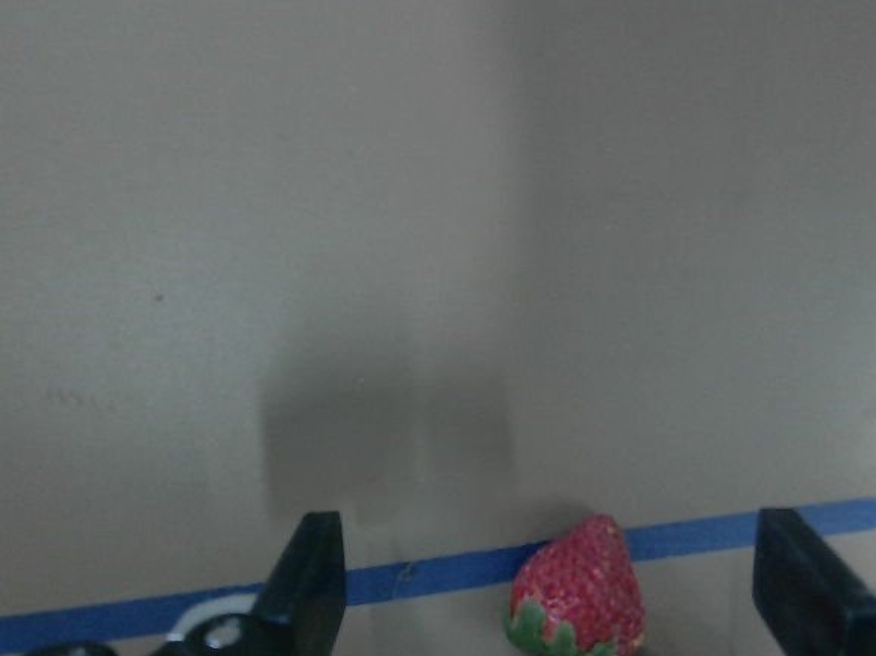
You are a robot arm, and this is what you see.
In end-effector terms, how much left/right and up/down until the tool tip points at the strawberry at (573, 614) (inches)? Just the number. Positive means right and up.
[+0.2, -0.6]

